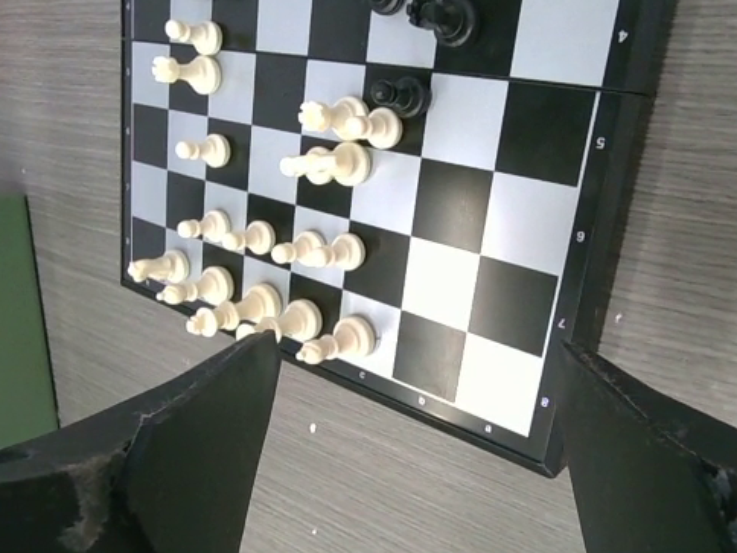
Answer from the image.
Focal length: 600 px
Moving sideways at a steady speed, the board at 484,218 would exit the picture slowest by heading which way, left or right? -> Left.
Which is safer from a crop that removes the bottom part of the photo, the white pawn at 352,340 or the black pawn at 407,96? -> The black pawn.
